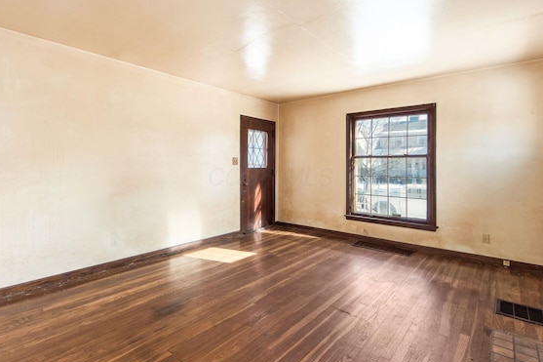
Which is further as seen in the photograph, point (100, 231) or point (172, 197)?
point (172, 197)

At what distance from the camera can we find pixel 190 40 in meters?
3.06

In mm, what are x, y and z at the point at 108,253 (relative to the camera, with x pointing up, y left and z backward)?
(-905, 2049, -3634)

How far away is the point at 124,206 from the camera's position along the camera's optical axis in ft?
12.4

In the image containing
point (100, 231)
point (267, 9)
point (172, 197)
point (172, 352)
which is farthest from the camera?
point (172, 197)

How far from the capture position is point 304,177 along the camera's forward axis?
591 centimetres

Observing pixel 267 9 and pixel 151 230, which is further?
pixel 151 230

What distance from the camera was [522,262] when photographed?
12.3 feet

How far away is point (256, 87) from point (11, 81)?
3.20m

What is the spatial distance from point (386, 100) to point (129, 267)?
461cm

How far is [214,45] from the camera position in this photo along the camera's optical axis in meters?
3.18

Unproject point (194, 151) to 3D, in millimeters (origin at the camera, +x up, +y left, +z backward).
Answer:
(476, 1248, -4658)

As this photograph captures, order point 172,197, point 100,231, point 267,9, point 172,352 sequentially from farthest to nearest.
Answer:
point 172,197, point 100,231, point 267,9, point 172,352

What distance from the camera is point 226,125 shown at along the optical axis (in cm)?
519

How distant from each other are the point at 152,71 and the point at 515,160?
16.4 feet

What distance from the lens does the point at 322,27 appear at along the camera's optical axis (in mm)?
2776

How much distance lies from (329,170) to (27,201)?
14.7ft

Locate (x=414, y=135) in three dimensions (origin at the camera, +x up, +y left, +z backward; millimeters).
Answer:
(740, -2304, -4641)

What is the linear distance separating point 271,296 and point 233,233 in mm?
2559

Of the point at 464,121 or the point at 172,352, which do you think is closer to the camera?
the point at 172,352

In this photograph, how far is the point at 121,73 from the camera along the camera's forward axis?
368cm

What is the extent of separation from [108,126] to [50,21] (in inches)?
48.7

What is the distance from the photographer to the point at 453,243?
14.0ft
